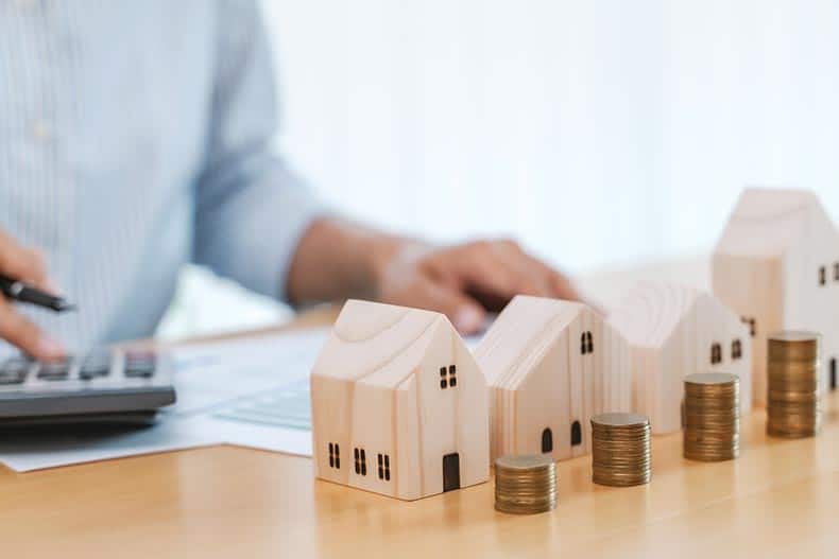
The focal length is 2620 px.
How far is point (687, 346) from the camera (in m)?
0.94
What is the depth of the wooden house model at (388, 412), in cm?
86.1
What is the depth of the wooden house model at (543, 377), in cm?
89.3
